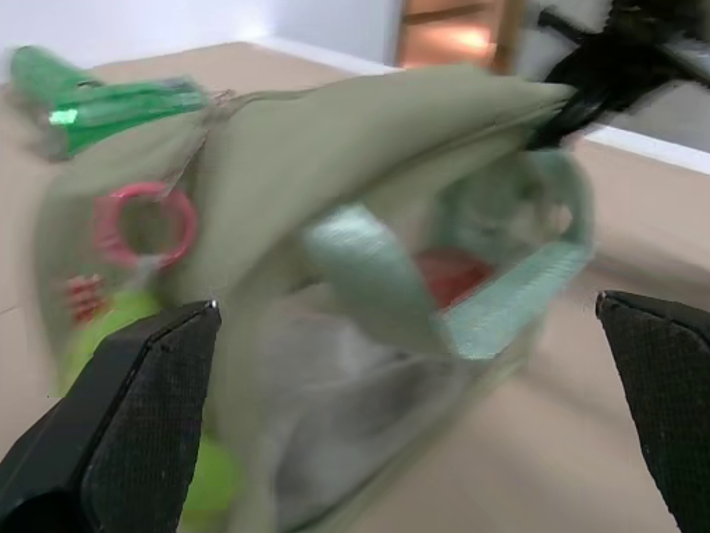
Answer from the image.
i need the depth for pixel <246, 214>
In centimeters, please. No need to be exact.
about 14 cm
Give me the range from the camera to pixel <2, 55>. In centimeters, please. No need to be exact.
about 62 cm
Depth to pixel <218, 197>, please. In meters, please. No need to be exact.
about 0.14 m
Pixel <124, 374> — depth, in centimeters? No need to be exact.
about 7 cm
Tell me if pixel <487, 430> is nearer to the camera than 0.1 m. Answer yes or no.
no
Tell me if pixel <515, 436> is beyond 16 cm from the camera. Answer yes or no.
yes
